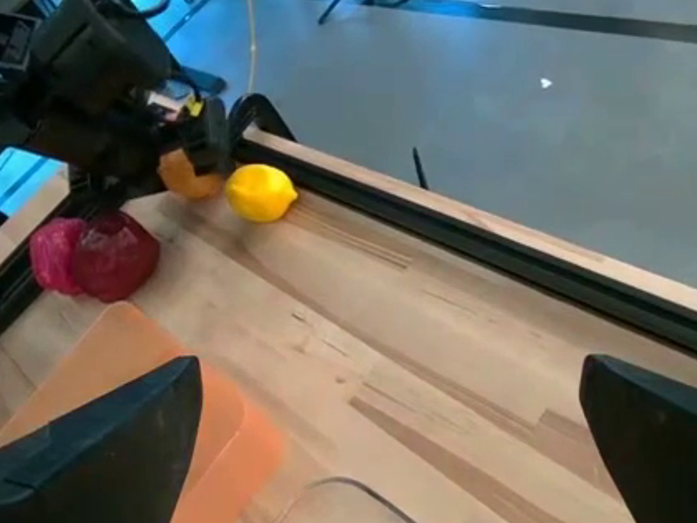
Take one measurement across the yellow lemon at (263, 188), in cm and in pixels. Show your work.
True size ≈ 5.8 cm
Edge pixels: (237, 214), (281, 171)
Size in the image = √((281 - 237)² + (214 - 171)²) = 62 px
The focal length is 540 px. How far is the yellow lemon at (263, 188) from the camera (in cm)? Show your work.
Depth = focal length · true size / size in the image = 540 · 5.8 / 62 = 50.5 cm
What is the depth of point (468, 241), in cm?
41.5
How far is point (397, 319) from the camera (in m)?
0.411
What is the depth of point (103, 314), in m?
0.432
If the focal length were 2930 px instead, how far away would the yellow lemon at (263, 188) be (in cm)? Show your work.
Depth = focal length · true size / size in the image = 2930 · 5.8 / 62 = 274.1 cm
